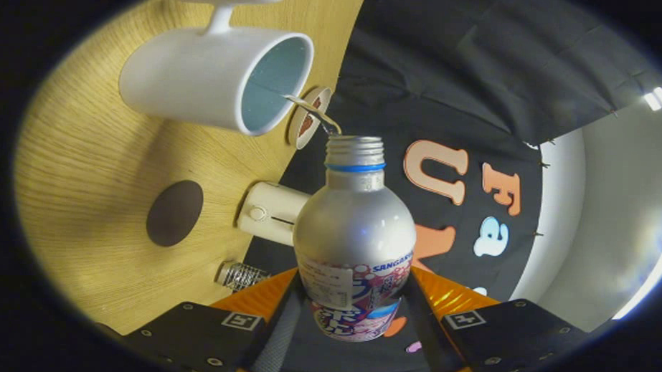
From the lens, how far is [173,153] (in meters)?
0.180

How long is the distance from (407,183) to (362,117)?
1.127 ft

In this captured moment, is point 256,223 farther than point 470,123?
No

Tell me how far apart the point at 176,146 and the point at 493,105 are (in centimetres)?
110.5

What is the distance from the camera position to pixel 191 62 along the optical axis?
0.229 feet

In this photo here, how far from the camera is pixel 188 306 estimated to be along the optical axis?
0.077 m

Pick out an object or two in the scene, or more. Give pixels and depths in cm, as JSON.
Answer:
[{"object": "tilted bottle", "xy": [353, 235], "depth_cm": 9.8}, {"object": "cup", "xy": [216, 81], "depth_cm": 7.3}, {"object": "coaster", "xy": [174, 212], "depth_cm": 21.9}]

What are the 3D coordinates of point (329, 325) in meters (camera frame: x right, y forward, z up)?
(-0.003, 0.123, -0.100)

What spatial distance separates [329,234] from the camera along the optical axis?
0.333 ft

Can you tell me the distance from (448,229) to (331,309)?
0.868 m

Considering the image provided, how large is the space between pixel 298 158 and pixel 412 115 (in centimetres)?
50.1

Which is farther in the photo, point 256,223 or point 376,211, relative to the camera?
point 256,223

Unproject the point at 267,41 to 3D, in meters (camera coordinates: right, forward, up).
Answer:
(-0.025, 0.071, 0.062)

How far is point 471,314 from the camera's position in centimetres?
6.9

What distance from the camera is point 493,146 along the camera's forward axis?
903 mm

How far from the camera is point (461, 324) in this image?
0.212 ft

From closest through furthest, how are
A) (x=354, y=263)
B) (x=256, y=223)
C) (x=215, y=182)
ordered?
(x=354, y=263), (x=215, y=182), (x=256, y=223)

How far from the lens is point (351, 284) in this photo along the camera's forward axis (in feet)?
0.336
